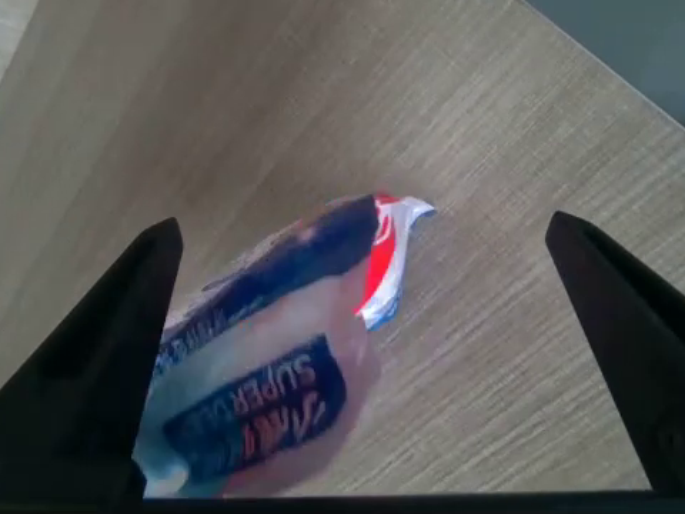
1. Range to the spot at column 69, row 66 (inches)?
14.0 in
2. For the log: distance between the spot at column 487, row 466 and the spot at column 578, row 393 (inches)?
2.3 in
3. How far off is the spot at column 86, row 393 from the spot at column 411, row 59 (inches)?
8.9 in
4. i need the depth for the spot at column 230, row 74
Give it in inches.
11.4 in
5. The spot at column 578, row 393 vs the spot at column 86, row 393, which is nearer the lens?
The spot at column 86, row 393
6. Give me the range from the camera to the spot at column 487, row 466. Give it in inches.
9.3 in
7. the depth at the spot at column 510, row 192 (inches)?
9.0 in
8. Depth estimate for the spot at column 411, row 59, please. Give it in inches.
9.6 in
